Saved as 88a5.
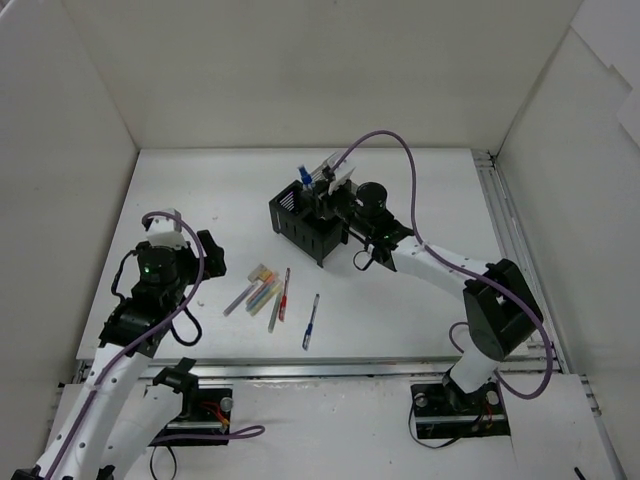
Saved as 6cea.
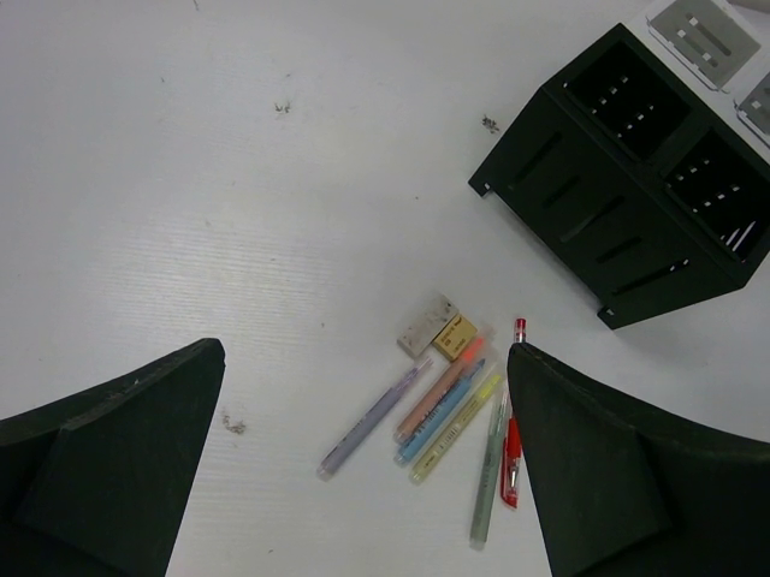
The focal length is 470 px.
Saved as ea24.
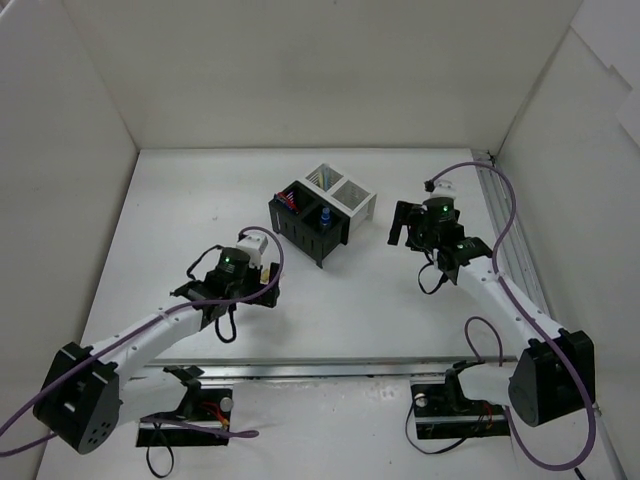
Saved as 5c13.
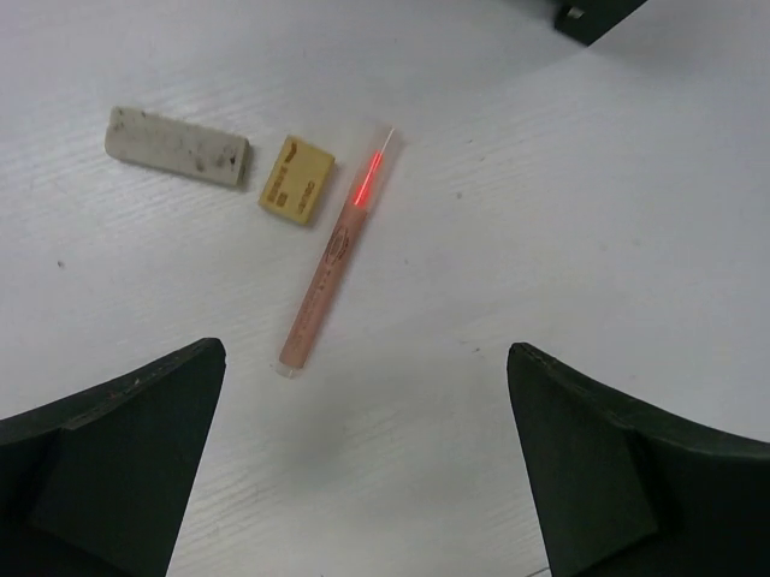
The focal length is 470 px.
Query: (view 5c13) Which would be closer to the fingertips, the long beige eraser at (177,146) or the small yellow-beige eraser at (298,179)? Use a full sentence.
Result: Measured against the long beige eraser at (177,146) and the small yellow-beige eraser at (298,179), the gripper tips sit closer to the small yellow-beige eraser.
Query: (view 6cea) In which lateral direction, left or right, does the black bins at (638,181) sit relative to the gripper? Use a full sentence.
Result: With the gripper as reference, the black bins at (638,181) sits to the right.
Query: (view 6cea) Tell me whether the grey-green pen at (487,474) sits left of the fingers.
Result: no
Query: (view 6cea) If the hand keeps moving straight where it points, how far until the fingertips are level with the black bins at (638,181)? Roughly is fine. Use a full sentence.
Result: Measured along the approach axis, the fingertips are short of the black bins at (638,181) by 7 inches.
